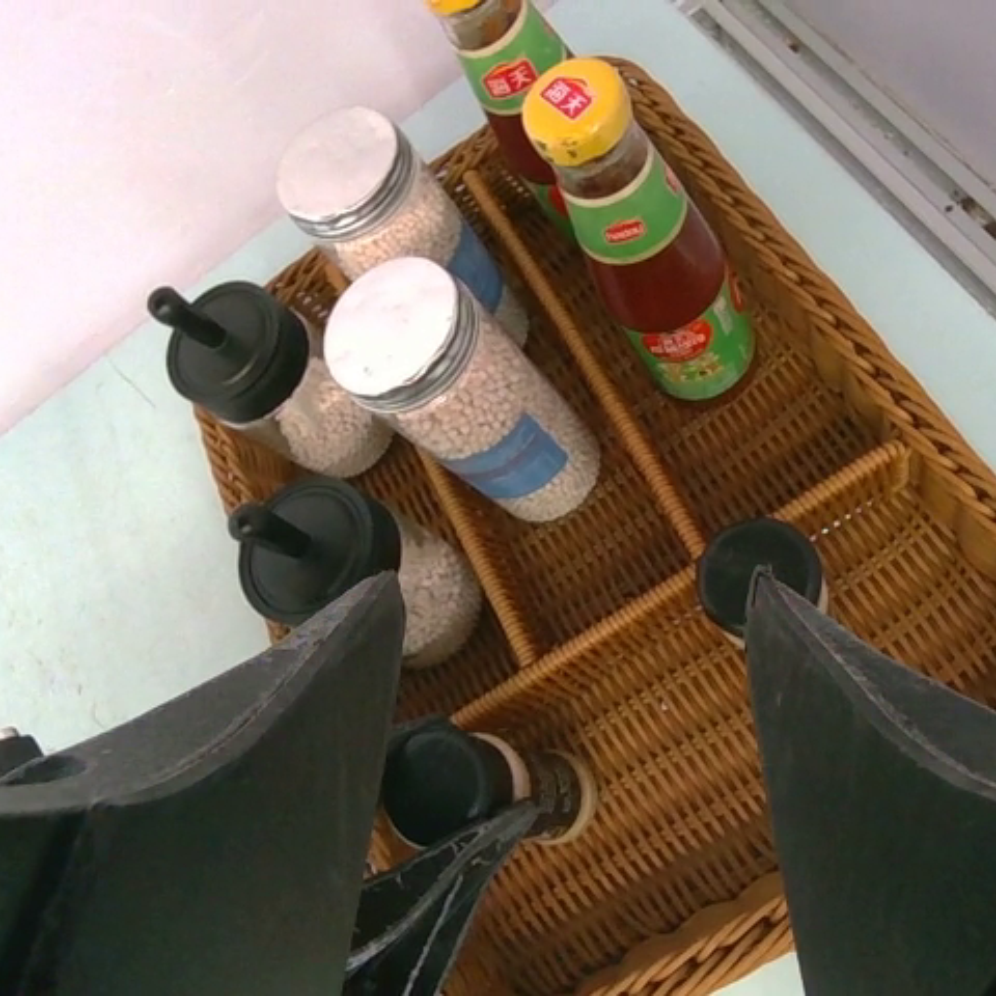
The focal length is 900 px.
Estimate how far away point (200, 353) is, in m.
0.405
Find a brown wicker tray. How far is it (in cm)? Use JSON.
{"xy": [635, 911], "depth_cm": 36.9}
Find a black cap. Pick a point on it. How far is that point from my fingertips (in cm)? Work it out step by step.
Where the fingertips would meet: at (570, 600), depth ≈ 14.9 cm
Black cap: at (318, 538), depth ≈ 35.1 cm
Forward = object depth − fingertip depth = 35.1 − 14.9 = 20.2 cm
Right of the fingertips ≈ -10.1 cm
Down from the fingertips ≈ -0.1 cm
Distance = √(forward² + right² + down²) = √(20.2² + (-10.1)² + (-0.1)²) = 22.6 cm
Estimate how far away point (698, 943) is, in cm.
31.2
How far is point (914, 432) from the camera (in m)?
0.341
